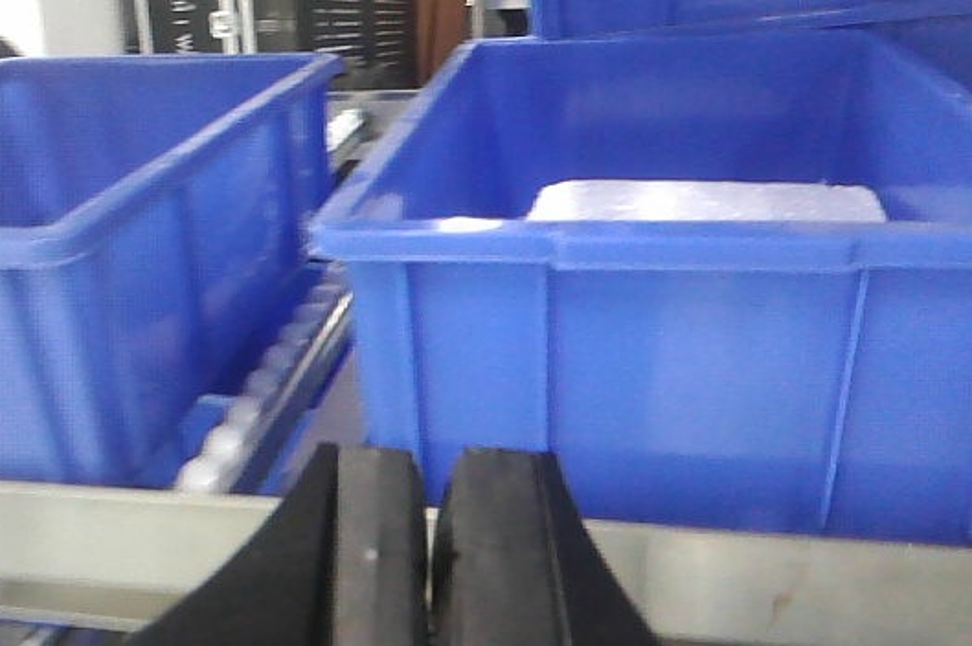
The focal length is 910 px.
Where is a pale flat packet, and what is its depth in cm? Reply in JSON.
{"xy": [704, 199], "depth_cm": 72.7}
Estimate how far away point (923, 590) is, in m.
0.44
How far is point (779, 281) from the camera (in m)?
0.41
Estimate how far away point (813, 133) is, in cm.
80.8
